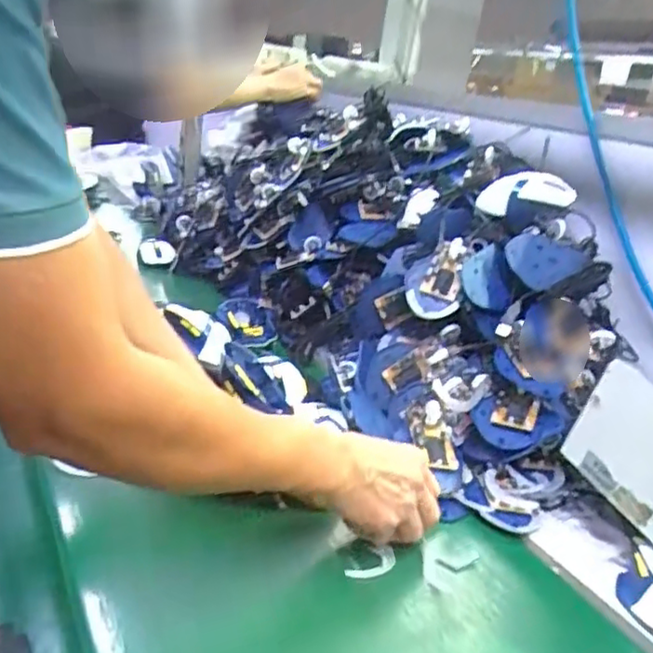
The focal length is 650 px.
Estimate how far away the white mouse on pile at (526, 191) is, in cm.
90.6
